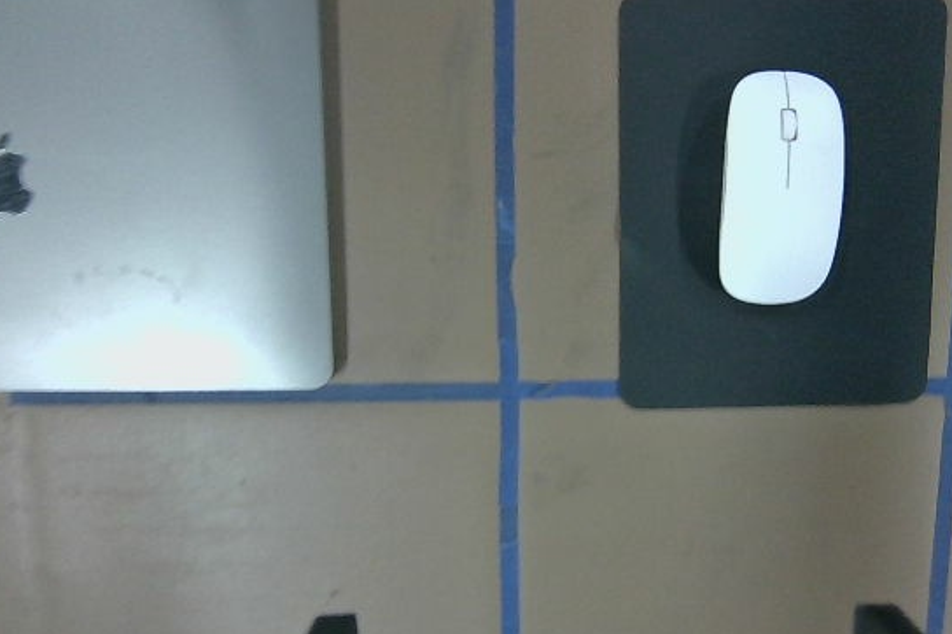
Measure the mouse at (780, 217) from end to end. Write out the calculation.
Actual span ≈ 11.1 cm
Edges: (775, 303), (790, 72)
Span in pixels = √((790 − 775)² + (303 − 72)²) = 231 px
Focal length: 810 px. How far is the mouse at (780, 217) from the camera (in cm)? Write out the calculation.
Distance = focal length × actual span / span in pixels = 810 × 11.1 / 231 = 38.9 cm
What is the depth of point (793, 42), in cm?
40.2
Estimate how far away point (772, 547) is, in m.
0.443
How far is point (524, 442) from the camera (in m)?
0.425
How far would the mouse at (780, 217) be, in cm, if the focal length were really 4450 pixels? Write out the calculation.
Distance = focal length × actual span / span in pixels = 4450 × 11.1 / 231 = 213.8 cm
